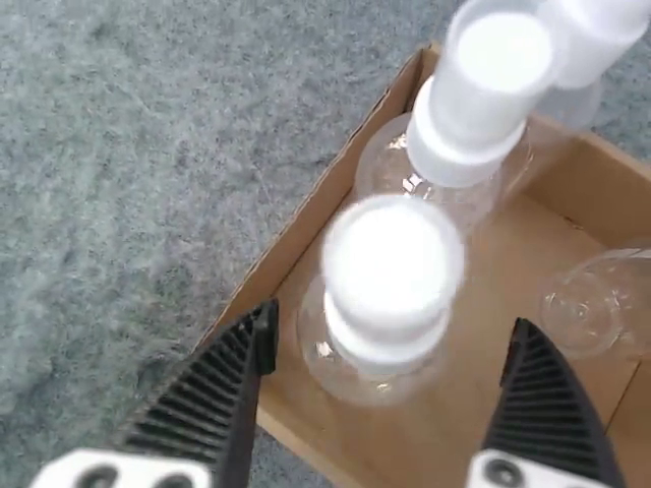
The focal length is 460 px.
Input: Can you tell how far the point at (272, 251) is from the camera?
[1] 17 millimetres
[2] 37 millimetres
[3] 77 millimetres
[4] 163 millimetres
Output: [4] 163 millimetres
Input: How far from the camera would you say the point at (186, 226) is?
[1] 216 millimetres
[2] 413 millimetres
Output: [1] 216 millimetres
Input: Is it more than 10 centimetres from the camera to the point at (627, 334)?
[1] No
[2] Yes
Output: [2] Yes
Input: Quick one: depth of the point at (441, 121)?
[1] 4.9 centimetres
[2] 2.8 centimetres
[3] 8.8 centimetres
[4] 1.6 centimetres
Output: [3] 8.8 centimetres
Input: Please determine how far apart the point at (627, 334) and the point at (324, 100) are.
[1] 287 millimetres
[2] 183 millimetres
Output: [2] 183 millimetres
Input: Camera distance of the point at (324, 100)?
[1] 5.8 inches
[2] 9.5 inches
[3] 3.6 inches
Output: [2] 9.5 inches
